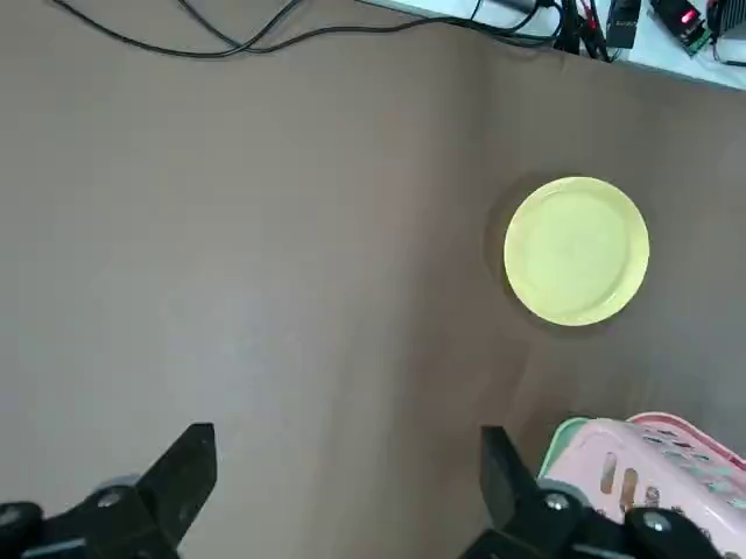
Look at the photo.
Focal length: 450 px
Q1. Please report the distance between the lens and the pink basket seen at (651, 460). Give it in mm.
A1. 389 mm

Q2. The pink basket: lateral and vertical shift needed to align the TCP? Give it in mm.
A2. 244 mm to the right, then 130 mm down

